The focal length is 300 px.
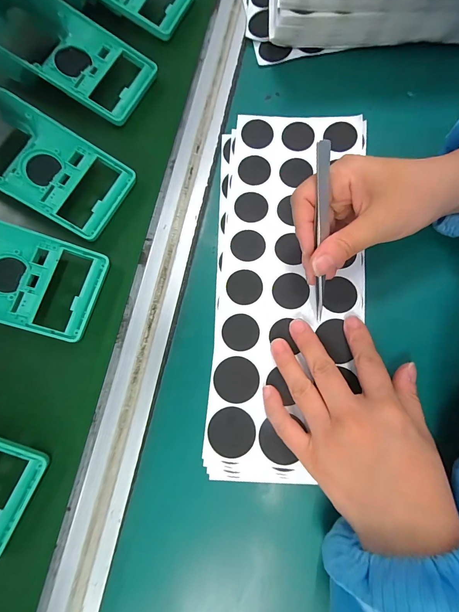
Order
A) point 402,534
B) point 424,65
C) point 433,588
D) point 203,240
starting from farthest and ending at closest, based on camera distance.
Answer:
point 424,65, point 203,240, point 402,534, point 433,588

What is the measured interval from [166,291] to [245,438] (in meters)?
0.134

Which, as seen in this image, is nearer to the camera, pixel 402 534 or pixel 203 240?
pixel 402 534

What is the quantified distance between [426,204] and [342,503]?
19.2 cm

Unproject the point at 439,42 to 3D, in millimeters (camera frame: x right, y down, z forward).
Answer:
(206, -258, 294)

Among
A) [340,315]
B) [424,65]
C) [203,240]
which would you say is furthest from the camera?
[424,65]

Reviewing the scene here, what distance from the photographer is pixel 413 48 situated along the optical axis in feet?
0.991

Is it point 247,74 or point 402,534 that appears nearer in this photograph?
point 402,534

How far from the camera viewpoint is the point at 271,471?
212 mm

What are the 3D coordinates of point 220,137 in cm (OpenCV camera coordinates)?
(-0.9, -16.4, 29.4)

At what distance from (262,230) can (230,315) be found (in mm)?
79

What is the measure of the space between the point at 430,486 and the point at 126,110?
1.284 feet

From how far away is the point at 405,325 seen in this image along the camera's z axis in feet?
0.792

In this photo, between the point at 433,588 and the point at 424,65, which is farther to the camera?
the point at 424,65

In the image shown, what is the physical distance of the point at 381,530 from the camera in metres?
0.157

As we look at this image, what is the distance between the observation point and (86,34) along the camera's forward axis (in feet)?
1.039

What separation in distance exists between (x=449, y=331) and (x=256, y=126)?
0.245m

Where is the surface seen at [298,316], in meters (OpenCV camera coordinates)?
(0.055, 0.009, 0.239)

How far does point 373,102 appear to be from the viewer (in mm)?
289

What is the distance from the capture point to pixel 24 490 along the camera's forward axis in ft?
0.748

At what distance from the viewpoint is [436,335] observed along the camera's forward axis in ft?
0.776

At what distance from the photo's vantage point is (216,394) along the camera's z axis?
9.01 inches

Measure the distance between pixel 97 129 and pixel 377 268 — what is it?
0.308 m
